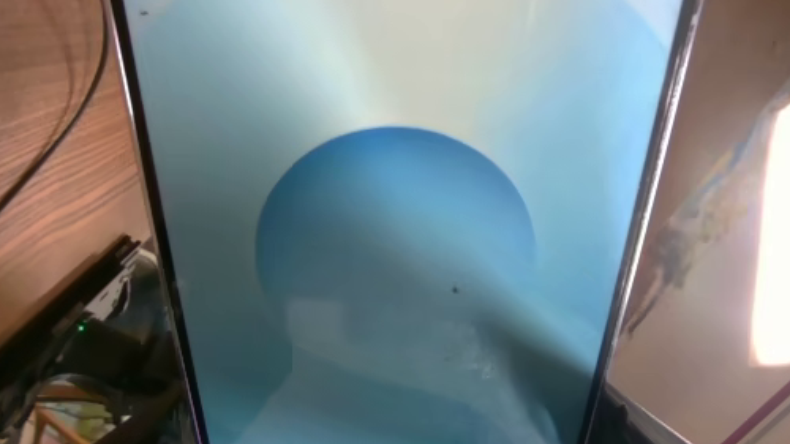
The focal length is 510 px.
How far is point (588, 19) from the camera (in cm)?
6.2
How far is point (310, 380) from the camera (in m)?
0.085
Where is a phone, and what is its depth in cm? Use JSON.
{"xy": [402, 95], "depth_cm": 6.6}
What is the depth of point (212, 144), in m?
0.070
